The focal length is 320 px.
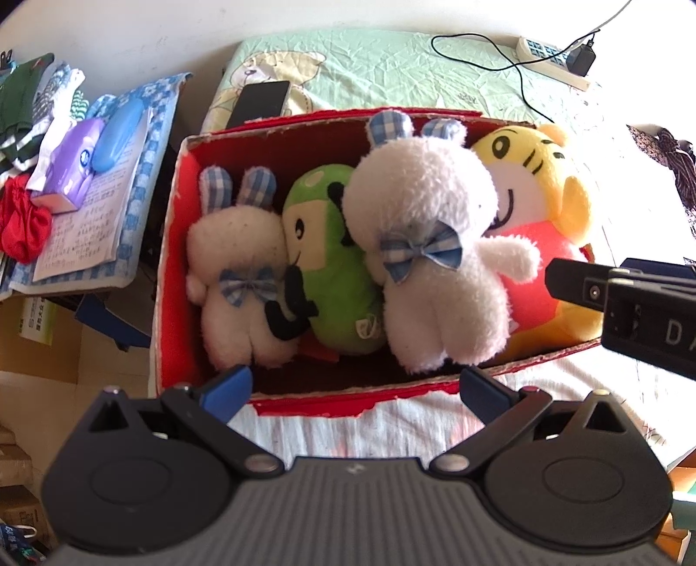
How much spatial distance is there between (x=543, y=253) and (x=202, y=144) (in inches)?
9.98

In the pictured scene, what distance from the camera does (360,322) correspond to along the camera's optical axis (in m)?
0.19

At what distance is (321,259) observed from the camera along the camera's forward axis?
0.635 feet

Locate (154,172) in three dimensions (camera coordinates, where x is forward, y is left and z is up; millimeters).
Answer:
(381, 297, 171)

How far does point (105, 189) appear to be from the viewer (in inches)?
14.05

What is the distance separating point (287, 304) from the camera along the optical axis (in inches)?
7.78

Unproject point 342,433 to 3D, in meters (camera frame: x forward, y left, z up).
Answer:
(0.265, 0.014, -0.127)

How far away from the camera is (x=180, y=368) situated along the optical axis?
175 millimetres

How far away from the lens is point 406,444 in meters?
0.26

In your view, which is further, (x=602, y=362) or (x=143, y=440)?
(x=602, y=362)

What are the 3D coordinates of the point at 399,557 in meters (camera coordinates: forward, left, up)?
(0.036, -0.006, -0.040)

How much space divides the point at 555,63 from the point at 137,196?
754 mm

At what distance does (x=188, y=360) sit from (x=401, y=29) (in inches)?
25.23

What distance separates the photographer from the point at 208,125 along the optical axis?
0.38 m

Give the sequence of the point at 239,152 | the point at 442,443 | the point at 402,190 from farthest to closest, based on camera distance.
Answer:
the point at 442,443 → the point at 239,152 → the point at 402,190

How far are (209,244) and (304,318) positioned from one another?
0.254 feet

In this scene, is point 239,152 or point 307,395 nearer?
point 307,395

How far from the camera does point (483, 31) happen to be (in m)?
0.45

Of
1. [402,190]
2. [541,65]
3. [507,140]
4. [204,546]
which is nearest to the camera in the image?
[204,546]

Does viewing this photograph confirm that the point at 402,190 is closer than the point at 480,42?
Yes

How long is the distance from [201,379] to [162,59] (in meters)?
0.67

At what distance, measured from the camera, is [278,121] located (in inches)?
8.36
